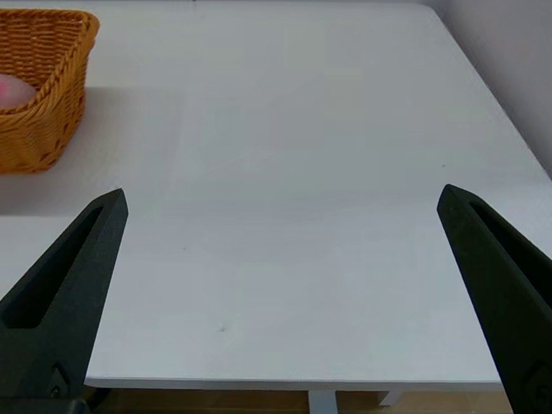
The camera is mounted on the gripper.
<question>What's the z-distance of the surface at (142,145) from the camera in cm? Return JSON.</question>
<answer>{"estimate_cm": 42.1}</answer>
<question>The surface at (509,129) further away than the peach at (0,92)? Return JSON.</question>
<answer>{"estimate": true}</answer>
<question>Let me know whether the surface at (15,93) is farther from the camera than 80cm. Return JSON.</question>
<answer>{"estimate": false}</answer>
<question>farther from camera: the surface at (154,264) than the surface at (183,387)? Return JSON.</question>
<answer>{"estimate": true}</answer>
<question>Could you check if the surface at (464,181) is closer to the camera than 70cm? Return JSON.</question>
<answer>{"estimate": true}</answer>
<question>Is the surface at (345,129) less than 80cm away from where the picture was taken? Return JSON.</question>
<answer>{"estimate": true}</answer>
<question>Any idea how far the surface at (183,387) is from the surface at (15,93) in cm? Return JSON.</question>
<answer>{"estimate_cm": 33.7}</answer>
